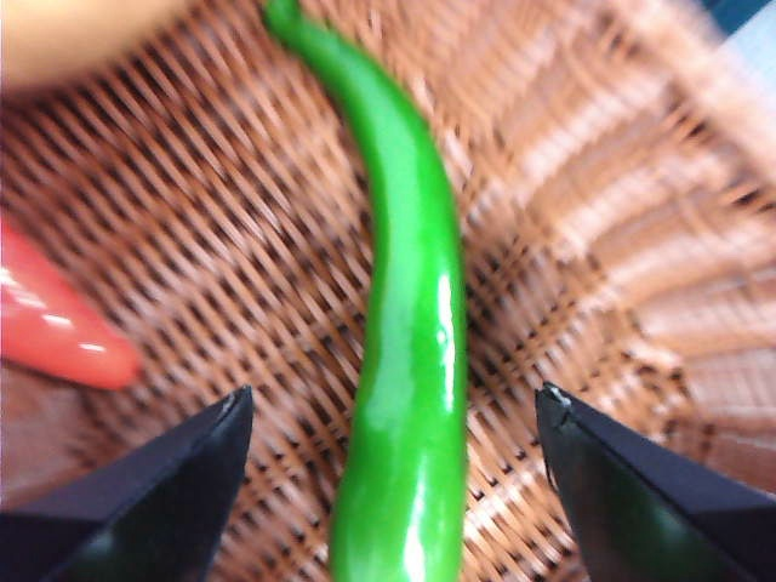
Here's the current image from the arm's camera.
**Question:** relative position of the pepper located at column 406, row 329 wrt fingertips in gripper coords
**Answer:** 2 mm to the right, then 18 mm up, then 4 mm forward.

**Question:** How much reach is still needed along the approach axis to get level with the orange-red carrot located at column 55, row 329?
**Answer:** 7 mm.

**Question:** need to line up on the orange-red carrot located at column 55, row 329, how much each way
**Answer:** 82 mm to the left, then 17 mm up.

